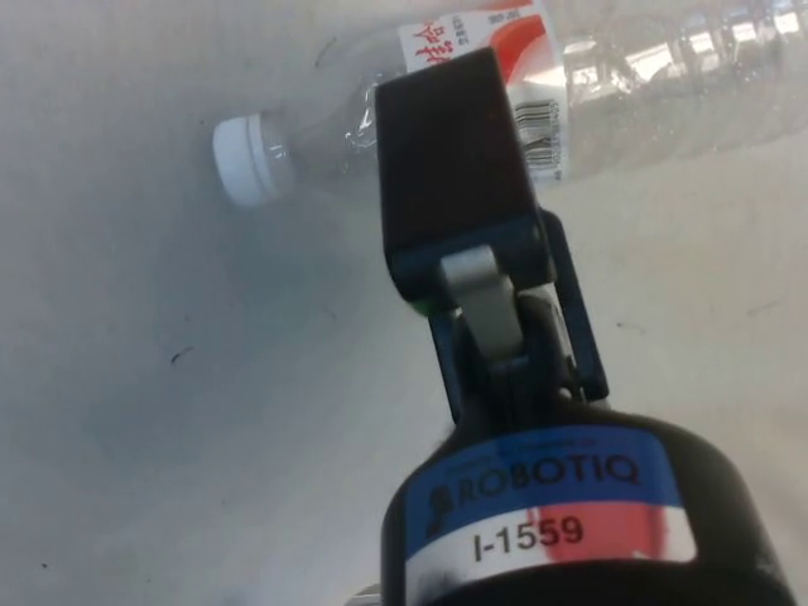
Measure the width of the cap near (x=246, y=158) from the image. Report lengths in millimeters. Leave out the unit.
26

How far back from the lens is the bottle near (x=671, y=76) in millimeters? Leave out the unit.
247

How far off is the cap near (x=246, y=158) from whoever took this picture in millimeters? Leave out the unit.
269

